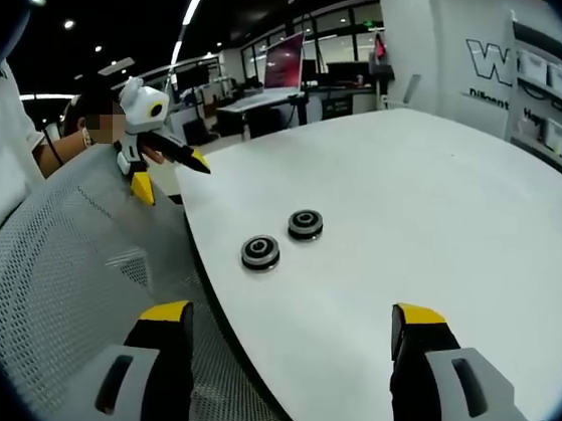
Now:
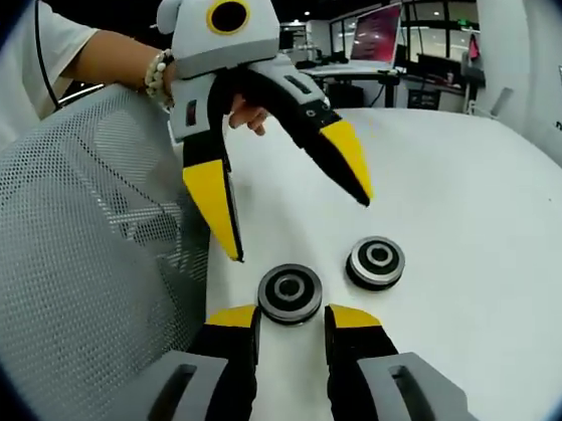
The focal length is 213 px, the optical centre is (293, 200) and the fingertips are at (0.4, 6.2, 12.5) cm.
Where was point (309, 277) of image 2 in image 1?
[269, 240]
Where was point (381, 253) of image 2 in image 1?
[306, 217]
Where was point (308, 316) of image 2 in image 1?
[273, 258]
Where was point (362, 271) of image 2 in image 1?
[297, 228]
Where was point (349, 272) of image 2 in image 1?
[290, 232]
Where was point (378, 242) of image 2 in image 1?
[303, 212]
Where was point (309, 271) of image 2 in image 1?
[267, 235]
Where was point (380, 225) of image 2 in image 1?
[304, 205]
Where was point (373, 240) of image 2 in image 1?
[300, 212]
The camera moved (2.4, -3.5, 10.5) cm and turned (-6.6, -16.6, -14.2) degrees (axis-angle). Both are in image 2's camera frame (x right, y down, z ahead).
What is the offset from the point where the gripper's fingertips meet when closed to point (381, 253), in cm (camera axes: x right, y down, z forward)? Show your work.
In image 1: (306, 217)
Lens distortion: too large to triangulate
Depth by eye ≈ 14.3 cm
Right of the camera ≈ 6.4 cm
Down from the camera ≈ 3.9 cm
From the fingertips = (right, down, depth) − fingertips = (6.4, 3.9, 14.3) − (0.4, 6.2, 12.5) = (6.0, -2.3, 1.8) cm
Between the fingers? no
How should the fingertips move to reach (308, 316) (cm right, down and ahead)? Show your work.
In image 1: (273, 258)
Lens distortion: too large to triangulate
Depth by eye ≈ 11.8 cm
Right of the camera ≈ 0.9 cm
Down from the camera ≈ 7.2 cm
From the fingertips = (right, down, depth) − fingertips = (0.9, 7.2, 11.8) − (0.4, 6.2, 12.5) = (0.5, 1.0, -0.7) cm
Between the fingers? yes
